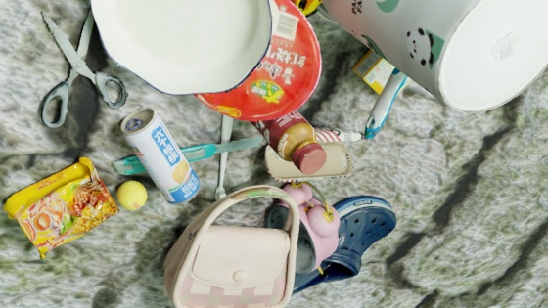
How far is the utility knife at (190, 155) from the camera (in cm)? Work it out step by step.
Opposite edges: (114, 169), (263, 143)
Real span across the view ≈ 20.8 cm
Span in pixels = sqrt((263 - 114)^2 + (169 - 143)^2) = 151 px
Focal length ≈ 900 px
Depth = focal length * real span / span in pixels = 900 * 20.8 / 151 = 124.0 cm
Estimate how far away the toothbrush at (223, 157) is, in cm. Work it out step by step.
Opposite edges: (228, 115), (218, 199)
Real span across the view ≈ 12.0 cm
Span in pixels = sqrt((228 - 218)^2 + (199 - 115)^2) = 85 px
Depth = focal length * real span / span in pixels = 900 * 12.0 / 85 = 127.1 cm
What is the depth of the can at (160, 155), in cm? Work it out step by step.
Opposite edges: (132, 112), (187, 201)
Real span across the view ≈ 13.7 cm
Span in pixels = sqrt((187 - 132)^2 + (201 - 112)^2) = 105 px
Depth = focal length * real span / span in pixels = 900 * 13.7 / 105 = 117.4 cm
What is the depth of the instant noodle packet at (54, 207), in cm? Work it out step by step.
Opposite edges: (21, 229), (104, 183)
Real span across the view ≈ 12.4 cm
Span in pixels = sqrt((104 - 21)^2 + (229 - 183)^2) = 95 px
Depth = focal length * real span / span in pixels = 900 * 12.4 / 95 = 117.5 cm
